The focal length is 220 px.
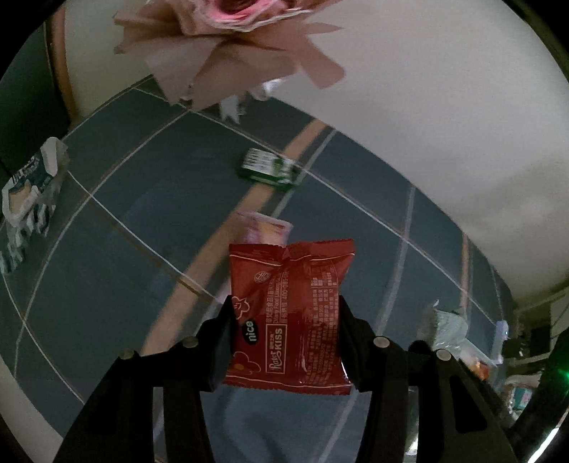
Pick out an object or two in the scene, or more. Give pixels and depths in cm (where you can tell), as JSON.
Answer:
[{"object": "green packet", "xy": [268, 170], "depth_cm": 28.0}, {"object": "red snack packet", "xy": [290, 313], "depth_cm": 9.5}, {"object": "pink snack pouch", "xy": [264, 229], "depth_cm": 23.3}, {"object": "blue plaid table", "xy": [123, 220], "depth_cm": 22.2}, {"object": "wrapped bouquet", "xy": [227, 37]}]

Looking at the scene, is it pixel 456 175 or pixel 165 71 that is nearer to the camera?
pixel 165 71

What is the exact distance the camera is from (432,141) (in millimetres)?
326

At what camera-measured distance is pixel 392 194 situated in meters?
0.371

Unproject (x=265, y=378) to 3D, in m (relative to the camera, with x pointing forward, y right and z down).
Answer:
(0.090, -0.009, 0.071)

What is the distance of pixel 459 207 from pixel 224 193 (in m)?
0.489

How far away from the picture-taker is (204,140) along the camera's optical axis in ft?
1.001

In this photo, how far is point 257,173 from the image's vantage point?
279 mm

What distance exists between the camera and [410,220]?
35.7 centimetres

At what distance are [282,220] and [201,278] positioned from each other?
0.124 m

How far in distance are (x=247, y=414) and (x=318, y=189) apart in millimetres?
310

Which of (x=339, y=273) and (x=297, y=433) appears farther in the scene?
(x=297, y=433)

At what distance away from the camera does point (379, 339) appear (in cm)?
7.4

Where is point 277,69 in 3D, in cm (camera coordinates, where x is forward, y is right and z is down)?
(19.4, -0.7, -17.7)

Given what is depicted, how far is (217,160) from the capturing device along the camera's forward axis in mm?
296

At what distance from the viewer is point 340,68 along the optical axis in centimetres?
23.8

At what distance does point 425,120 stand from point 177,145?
424mm

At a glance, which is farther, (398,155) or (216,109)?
(398,155)
